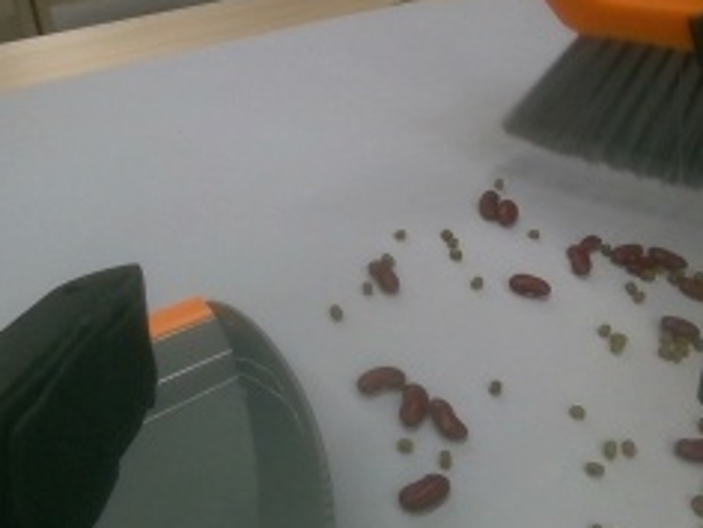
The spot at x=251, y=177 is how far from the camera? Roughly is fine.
~30 centimetres

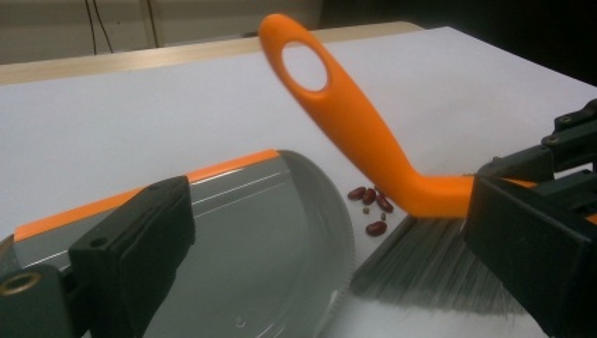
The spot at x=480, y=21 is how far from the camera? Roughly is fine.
~84 centimetres

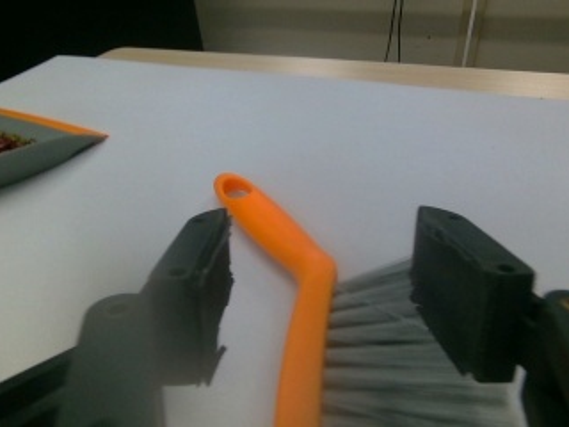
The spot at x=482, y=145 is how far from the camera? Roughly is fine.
~26 centimetres

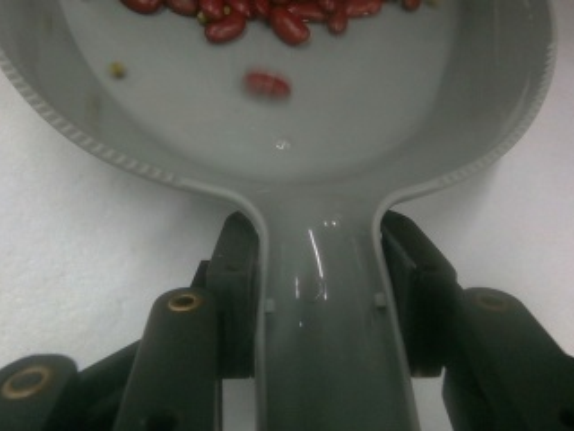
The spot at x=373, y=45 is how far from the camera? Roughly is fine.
~15 centimetres

